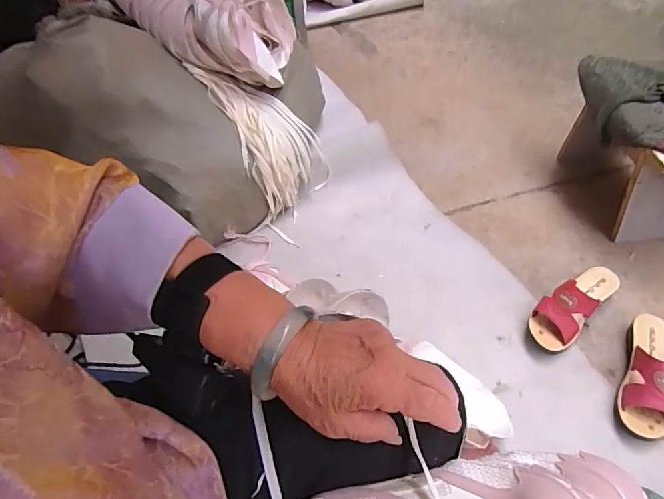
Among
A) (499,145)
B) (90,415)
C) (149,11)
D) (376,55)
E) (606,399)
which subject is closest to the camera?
(90,415)

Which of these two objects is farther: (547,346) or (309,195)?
(309,195)

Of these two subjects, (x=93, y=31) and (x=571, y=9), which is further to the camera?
(x=571, y=9)

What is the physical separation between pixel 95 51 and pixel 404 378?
0.891 meters

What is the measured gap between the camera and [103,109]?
34.36 inches

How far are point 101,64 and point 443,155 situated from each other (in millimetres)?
776

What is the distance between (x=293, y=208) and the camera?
1.067 m

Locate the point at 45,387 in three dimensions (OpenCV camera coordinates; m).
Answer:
(-0.144, 0.070, 0.241)

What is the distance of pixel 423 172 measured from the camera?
1150mm

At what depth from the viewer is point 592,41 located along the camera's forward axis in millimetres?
1483

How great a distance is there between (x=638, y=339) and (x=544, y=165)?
0.483m

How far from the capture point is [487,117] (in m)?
1.193

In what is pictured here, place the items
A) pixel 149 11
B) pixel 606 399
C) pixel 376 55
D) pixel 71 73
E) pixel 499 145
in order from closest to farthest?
pixel 606 399 < pixel 71 73 < pixel 149 11 < pixel 499 145 < pixel 376 55

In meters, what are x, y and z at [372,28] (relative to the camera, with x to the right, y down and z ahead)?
(0.149, -0.793, 1.639)

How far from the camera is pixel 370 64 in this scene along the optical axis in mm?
1521

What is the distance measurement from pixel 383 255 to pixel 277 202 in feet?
0.905

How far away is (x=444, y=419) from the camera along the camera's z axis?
0.280 metres

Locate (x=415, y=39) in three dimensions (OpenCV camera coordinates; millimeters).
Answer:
(290, -716, 1546)

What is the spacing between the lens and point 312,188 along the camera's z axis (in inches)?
43.18

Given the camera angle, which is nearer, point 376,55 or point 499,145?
point 499,145

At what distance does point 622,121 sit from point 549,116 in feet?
1.285

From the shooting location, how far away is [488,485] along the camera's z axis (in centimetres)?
32.1

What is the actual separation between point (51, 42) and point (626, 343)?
1.163 metres
